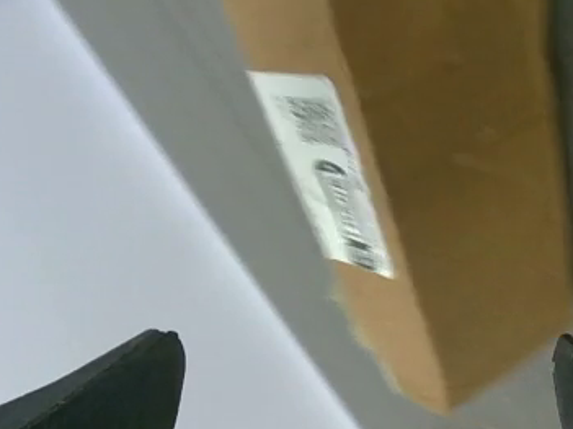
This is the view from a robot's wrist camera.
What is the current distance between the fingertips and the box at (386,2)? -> 88 millimetres.
